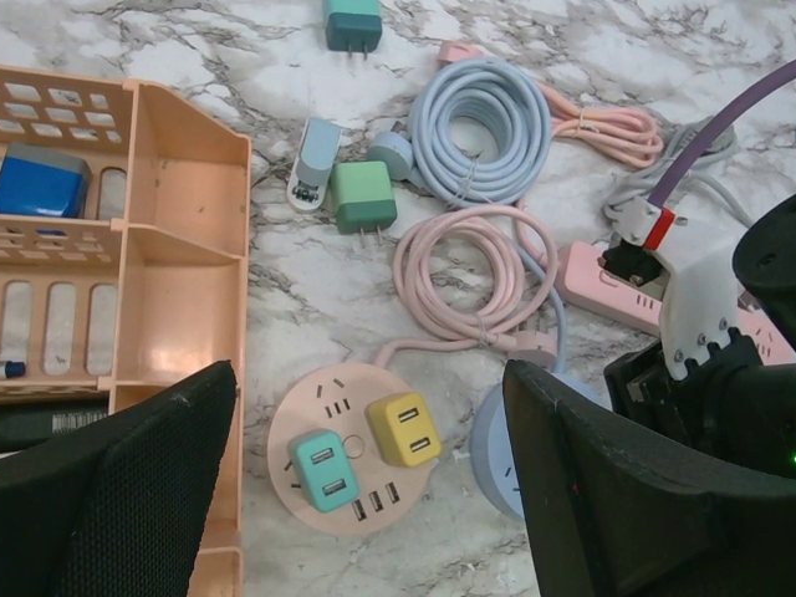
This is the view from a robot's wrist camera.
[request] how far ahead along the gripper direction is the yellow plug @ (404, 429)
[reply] 6.0 centimetres
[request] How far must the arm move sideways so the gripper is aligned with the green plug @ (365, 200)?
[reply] Left by 1.2 centimetres
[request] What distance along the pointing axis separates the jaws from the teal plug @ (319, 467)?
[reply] 3.7 centimetres
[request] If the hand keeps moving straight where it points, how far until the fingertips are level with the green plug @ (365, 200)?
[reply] 21.9 centimetres
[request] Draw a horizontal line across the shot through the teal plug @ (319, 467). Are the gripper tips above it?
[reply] Yes
